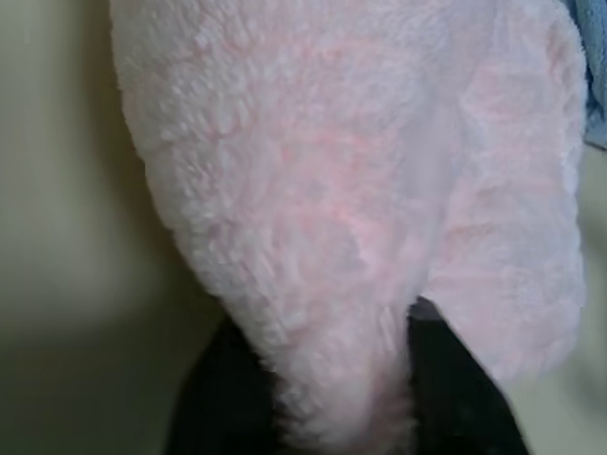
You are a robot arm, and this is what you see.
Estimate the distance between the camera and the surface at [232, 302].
8.4 centimeters
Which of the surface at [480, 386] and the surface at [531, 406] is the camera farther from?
The surface at [531, 406]
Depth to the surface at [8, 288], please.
9.5 centimeters
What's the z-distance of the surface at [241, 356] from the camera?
8.5 centimeters
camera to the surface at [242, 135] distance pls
8.5 centimeters
